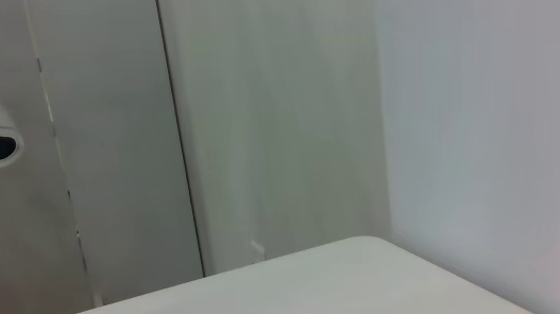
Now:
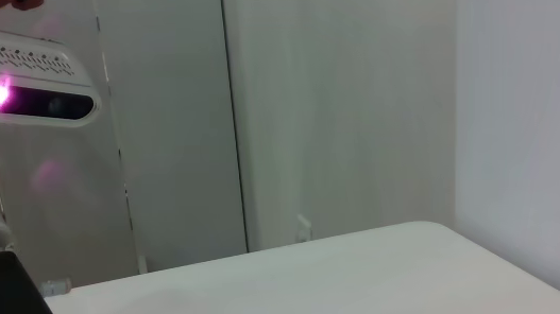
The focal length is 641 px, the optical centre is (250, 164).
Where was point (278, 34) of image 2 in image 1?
[219, 64]
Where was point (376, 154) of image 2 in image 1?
[319, 174]
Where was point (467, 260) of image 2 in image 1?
[401, 270]
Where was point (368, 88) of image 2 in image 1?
[306, 111]
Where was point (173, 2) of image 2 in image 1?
[114, 38]
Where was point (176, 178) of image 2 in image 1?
[128, 213]
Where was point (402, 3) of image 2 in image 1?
[330, 29]
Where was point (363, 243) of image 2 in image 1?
[304, 261]
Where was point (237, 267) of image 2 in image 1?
[181, 295]
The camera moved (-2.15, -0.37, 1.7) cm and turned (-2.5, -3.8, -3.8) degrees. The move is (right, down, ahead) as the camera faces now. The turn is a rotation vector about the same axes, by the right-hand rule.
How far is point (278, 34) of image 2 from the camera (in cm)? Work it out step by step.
Match in image 1: (219, 64)
Lens distortion: small
Corrected for the turn = (219, 64) rotated by (2.5, 3.8, 3.8) degrees = (269, 35)
Disparity in x = 269 - 278 = -9 px, too small to triangulate
Depth ≈ 159.1 cm
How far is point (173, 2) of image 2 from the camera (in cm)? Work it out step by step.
Match in image 1: (114, 38)
Lens distortion: small
Corrected for the turn = (114, 38) rotated by (2.5, 3.8, 3.8) degrees = (166, 3)
Disparity in x = 166 - 173 = -7 px, too small to triangulate
Depth ≈ 198.6 cm
